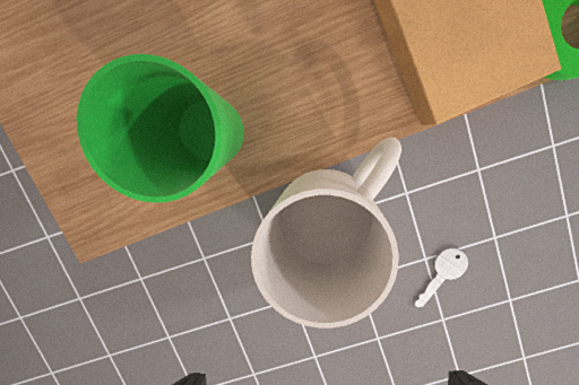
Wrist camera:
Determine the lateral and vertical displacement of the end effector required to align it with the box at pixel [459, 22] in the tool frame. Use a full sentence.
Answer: To center the box on the tool axis, the gripper moves 7.9 cm right and 15.6 cm up.
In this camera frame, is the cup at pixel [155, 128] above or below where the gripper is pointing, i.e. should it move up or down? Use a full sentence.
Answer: In the camera picture, the jaws need to travel toward the cup at pixel [155, 128] by going up.
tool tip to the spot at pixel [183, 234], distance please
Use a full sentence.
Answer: The spot at pixel [183, 234] sits 19.8 cm from the gripper's fingertips.
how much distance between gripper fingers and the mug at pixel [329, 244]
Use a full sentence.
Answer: The distance from the fingertips to the mug at pixel [329, 244] is 15.7 cm.
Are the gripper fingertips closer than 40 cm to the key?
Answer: Yep.
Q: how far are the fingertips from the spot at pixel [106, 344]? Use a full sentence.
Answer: The spot at pixel [106, 344] lies roughly 26.5 cm from the fingertips.
